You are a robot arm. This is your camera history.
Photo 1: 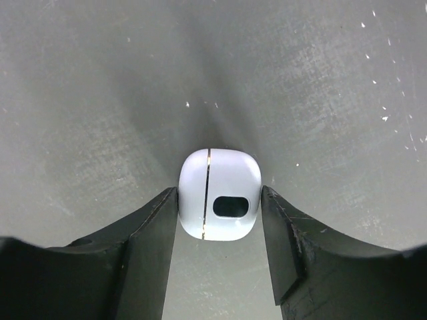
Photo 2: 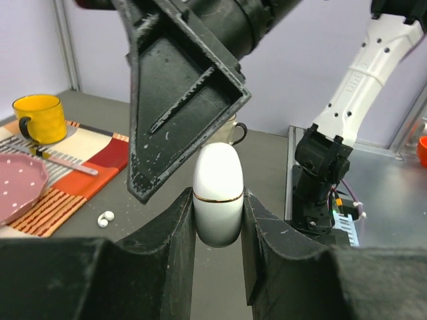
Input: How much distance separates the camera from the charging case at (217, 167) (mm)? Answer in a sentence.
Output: Seen from the camera, the charging case at (217, 167) lies at a depth of 114 mm.
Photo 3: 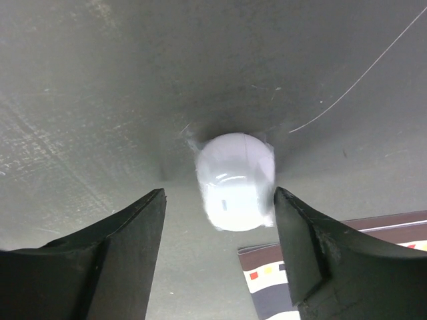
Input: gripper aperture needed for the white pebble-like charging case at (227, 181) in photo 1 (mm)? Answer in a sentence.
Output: The breadth of the white pebble-like charging case at (227, 181) in photo 1 is about 44 mm.
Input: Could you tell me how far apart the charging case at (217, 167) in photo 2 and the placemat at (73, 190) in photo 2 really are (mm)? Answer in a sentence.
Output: The real-world distance between the charging case at (217, 167) in photo 2 and the placemat at (73, 190) in photo 2 is approximately 447 mm.
